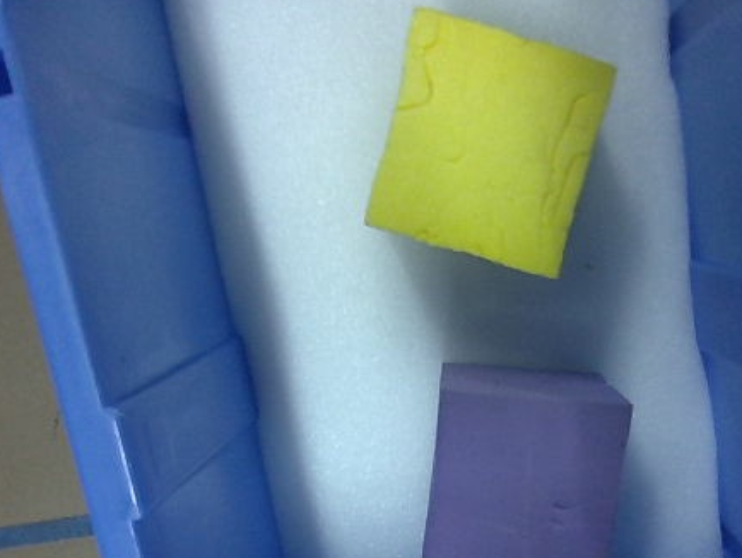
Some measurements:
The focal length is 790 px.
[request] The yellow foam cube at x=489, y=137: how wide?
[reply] 5.6 cm
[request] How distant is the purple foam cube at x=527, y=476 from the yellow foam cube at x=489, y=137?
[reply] 10.0 cm
